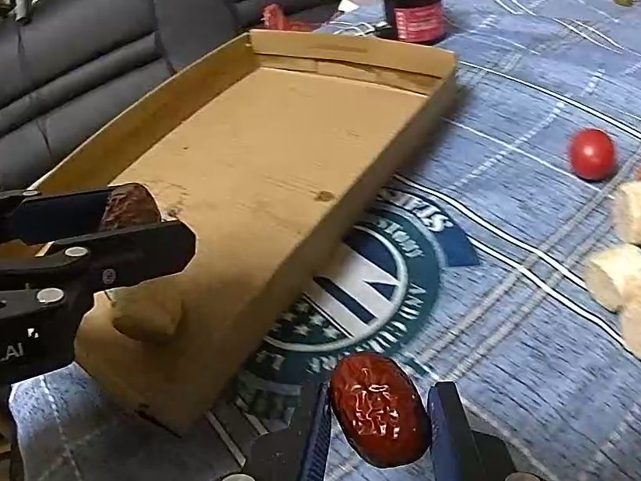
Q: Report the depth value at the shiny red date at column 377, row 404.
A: Estimated at 0.112m.
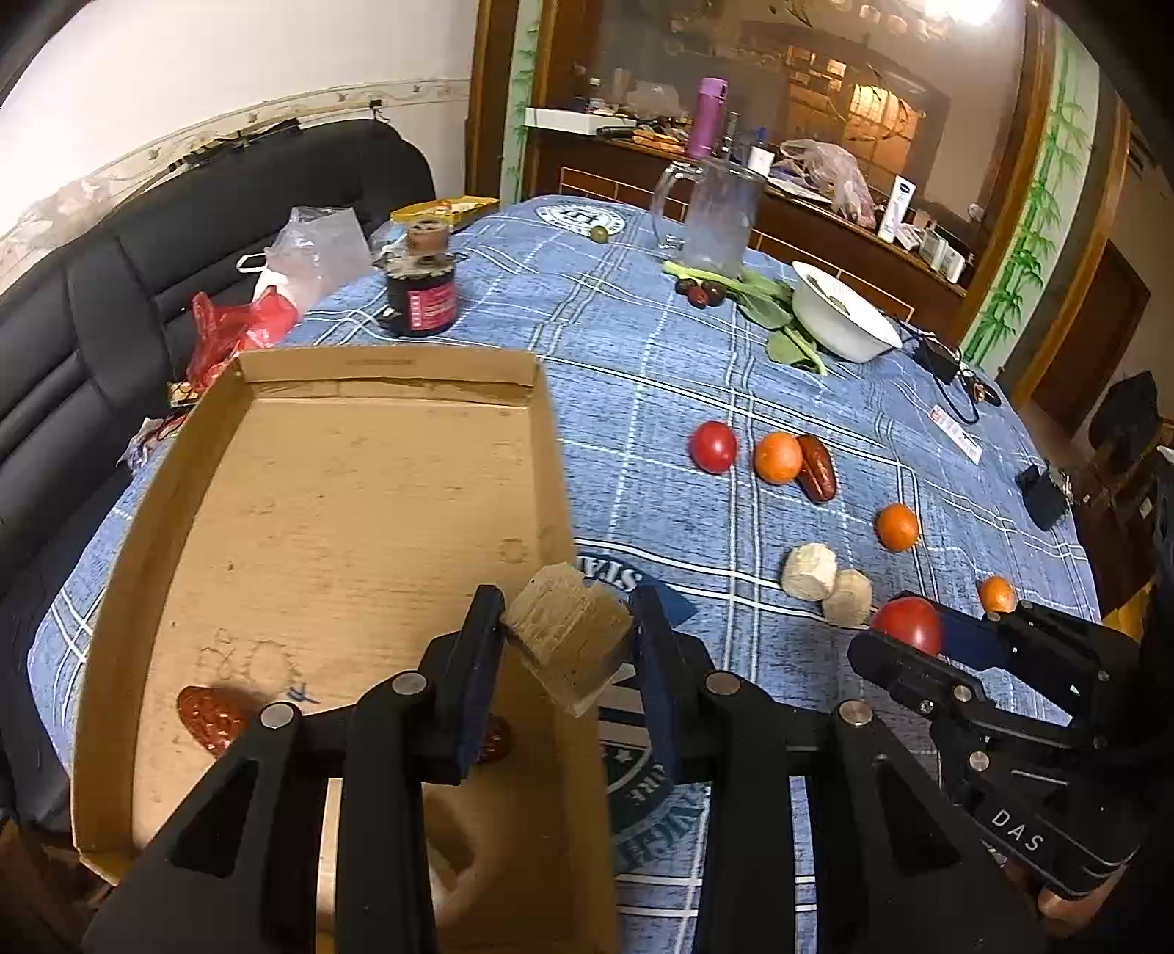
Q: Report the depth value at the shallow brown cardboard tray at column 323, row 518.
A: Estimated at 0.205m.
